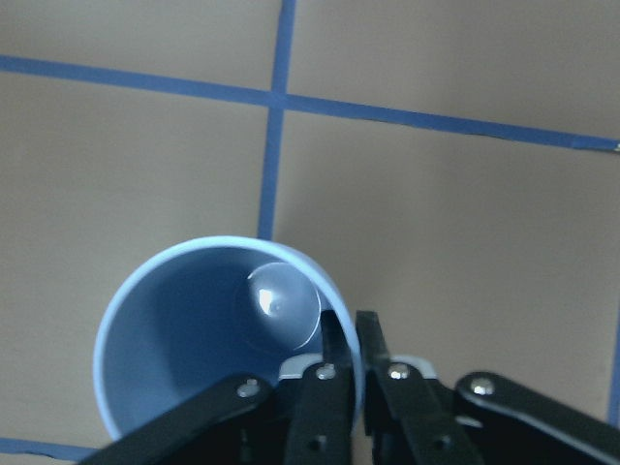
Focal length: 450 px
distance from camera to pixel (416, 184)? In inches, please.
Approximately 10.2in.

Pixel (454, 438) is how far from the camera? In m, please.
0.082m.

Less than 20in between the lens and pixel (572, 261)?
Yes.

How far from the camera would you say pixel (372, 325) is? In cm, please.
Around 14.8cm.

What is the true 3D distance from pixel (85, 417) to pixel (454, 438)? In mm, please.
That's roughly 262mm.

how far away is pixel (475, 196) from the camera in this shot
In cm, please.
It's 26.0cm away.

